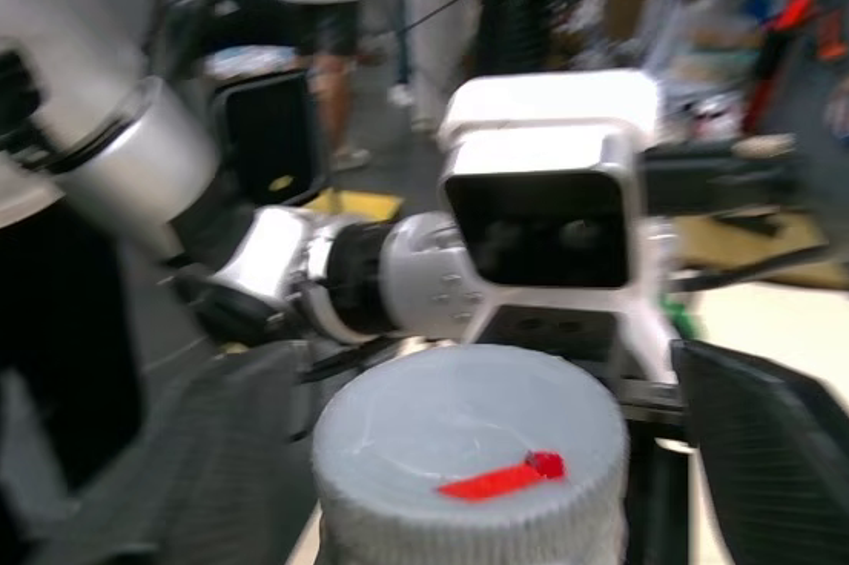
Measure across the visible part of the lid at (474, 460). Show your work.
Real span ≈ 4.3 cm
Opposite edges: (313, 460), (625, 460)
Span in pixels = 625 - 313 = 312 px
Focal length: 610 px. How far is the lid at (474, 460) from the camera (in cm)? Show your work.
Depth = focal length * real span / span in pixels = 610 * 4.3 / 312 = 8.4 cm
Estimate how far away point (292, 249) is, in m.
0.301
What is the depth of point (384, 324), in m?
0.289
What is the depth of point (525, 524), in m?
0.070
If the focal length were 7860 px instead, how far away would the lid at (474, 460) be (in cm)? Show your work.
Depth = focal length * real span / span in pixels = 7860 * 4.3 / 312 = 108.3 cm
